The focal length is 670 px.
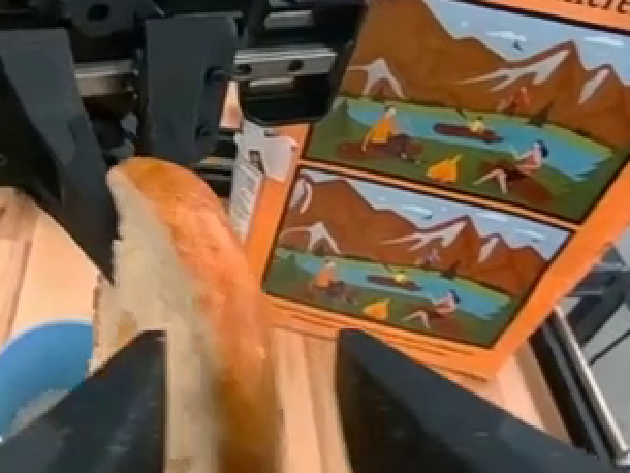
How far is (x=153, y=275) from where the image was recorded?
127mm

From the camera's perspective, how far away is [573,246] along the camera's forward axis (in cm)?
42.0

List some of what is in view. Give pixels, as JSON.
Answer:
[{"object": "bagel", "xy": [191, 360]}]

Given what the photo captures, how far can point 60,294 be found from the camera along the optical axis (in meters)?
0.456

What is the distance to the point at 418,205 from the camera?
40.8cm

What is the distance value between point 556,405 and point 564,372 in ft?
0.080

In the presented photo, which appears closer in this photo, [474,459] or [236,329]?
[474,459]

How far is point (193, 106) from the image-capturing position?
0.613 ft

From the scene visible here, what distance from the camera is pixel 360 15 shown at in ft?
0.749

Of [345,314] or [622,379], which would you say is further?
[622,379]

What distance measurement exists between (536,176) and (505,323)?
0.118 m

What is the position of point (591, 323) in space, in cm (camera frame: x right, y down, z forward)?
(22.3, 7.2, 59.9)

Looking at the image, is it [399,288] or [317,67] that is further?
[399,288]

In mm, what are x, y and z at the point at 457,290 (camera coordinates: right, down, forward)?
(88, 34, 449)

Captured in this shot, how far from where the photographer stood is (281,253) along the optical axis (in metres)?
0.438

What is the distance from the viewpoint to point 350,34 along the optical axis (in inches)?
9.20

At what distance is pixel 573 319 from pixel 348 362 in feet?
1.789
